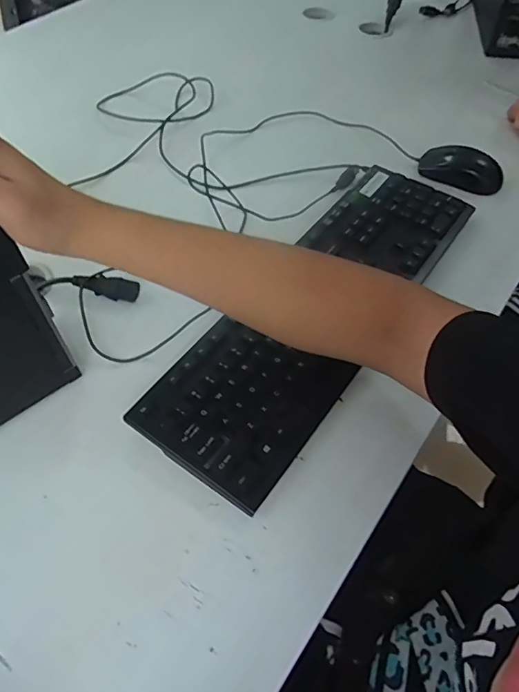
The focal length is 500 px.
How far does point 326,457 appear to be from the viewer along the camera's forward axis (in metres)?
0.422

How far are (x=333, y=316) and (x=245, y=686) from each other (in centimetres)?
25.7

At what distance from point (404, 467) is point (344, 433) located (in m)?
0.055

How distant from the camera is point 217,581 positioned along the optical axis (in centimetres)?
36.7

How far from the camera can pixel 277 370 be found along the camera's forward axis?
0.449 metres

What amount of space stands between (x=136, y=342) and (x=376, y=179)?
35.3cm

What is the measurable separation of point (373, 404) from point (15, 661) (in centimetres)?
32.7

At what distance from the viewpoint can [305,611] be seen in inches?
13.97

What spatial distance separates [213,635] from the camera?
0.346 m

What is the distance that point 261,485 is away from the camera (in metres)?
0.388

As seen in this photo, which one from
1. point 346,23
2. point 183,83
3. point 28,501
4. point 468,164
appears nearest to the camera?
point 28,501

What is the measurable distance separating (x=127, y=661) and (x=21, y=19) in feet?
5.882

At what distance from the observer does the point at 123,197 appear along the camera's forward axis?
691 mm

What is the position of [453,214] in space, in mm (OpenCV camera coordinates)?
(226, -153, 586)

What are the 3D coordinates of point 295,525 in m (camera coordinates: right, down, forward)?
(0.028, 0.139, 0.390)

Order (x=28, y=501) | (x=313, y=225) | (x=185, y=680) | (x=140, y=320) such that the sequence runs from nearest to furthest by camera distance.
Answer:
(x=185, y=680)
(x=28, y=501)
(x=140, y=320)
(x=313, y=225)

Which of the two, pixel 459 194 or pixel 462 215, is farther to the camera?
pixel 459 194

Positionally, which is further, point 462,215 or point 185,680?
point 462,215

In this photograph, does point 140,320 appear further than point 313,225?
No

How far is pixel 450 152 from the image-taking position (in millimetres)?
649

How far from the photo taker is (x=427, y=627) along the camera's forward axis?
16.26 inches

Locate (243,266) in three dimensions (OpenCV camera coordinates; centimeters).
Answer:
(-1.2, -5.9, 37.7)

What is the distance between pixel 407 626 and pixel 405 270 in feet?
1.094
